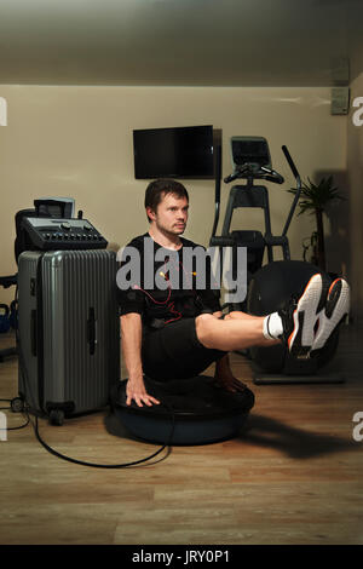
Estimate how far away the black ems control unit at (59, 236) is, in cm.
220.3
